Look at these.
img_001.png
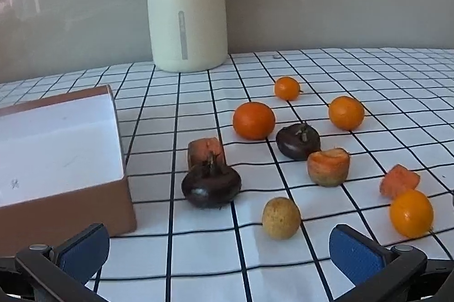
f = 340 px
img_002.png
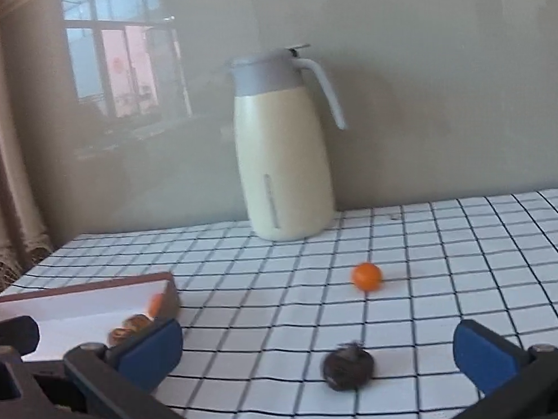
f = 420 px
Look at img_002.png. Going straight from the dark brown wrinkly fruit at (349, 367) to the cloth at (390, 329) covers 8 centimeters.
